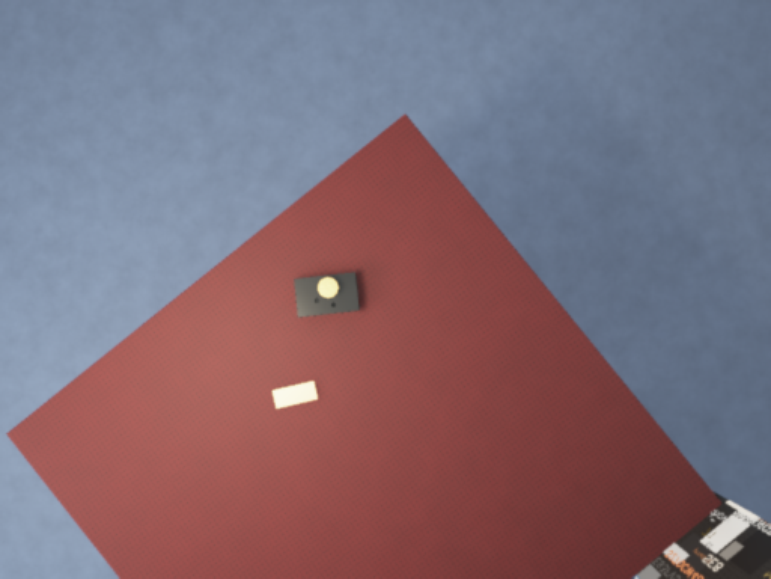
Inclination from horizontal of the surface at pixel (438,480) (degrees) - 0°
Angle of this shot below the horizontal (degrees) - 89°
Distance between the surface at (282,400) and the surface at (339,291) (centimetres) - 20.4 cm
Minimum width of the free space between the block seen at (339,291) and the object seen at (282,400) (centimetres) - 10.8 cm
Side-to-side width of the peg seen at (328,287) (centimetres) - 3.2 cm
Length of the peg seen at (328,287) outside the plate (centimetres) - 1.5 cm
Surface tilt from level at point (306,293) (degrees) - 1°
